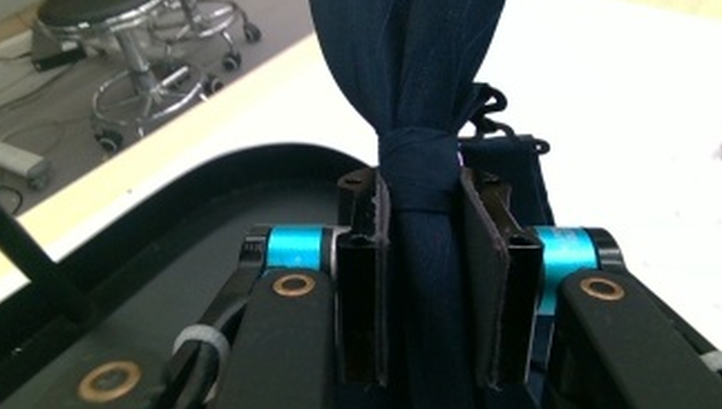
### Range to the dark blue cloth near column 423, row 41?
8.9 cm

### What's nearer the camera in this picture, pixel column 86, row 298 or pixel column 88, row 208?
pixel column 86, row 298

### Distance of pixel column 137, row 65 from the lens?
136.0 cm

